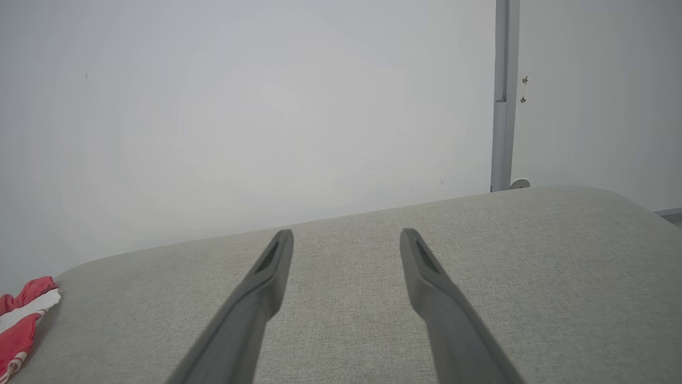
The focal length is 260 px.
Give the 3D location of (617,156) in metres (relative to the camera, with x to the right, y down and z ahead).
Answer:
(0.630, -0.079, 0.568)

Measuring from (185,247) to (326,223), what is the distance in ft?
0.930

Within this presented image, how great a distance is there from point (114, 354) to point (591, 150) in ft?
3.007

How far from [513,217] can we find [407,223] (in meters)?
0.136

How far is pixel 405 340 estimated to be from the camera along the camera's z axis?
0.229 metres

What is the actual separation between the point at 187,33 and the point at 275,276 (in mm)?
538

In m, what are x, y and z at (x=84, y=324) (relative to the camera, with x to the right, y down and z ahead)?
(-0.373, 0.195, 0.363)

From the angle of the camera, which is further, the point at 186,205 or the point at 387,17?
the point at 186,205

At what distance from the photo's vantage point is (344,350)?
0.236 metres

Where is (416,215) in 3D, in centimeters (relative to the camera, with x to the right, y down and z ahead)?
(11.3, 3.7, 39.0)

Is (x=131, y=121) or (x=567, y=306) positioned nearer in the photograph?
(x=567, y=306)

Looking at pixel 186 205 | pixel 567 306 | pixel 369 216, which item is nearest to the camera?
pixel 567 306

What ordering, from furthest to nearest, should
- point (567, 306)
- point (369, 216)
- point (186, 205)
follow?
point (186, 205), point (369, 216), point (567, 306)

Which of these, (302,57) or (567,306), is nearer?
(567,306)

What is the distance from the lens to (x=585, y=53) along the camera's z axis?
47.9 cm

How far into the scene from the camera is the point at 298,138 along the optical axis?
0.533 m

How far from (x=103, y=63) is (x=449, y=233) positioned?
673 millimetres

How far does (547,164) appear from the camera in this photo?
580 millimetres

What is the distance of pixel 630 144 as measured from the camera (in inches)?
21.85

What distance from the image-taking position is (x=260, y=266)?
89mm

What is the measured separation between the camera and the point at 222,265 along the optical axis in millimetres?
399

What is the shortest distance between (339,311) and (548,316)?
0.188m

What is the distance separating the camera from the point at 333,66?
1.548 feet
